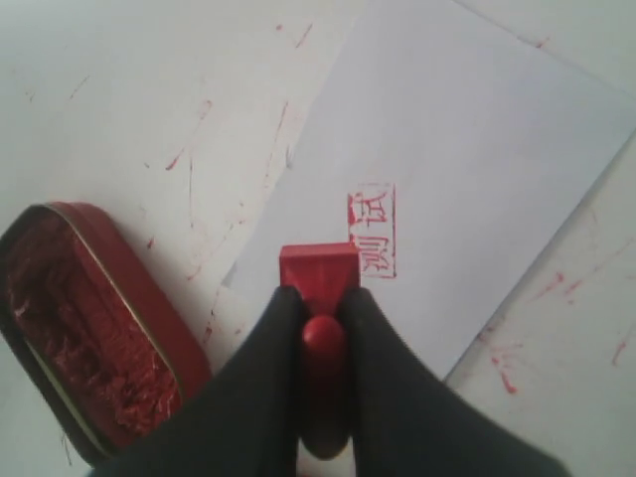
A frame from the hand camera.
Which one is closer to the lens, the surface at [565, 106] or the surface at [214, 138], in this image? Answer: The surface at [565, 106].
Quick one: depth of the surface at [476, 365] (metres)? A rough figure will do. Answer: About 0.19 metres.
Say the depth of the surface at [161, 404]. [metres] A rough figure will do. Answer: About 0.23 metres.
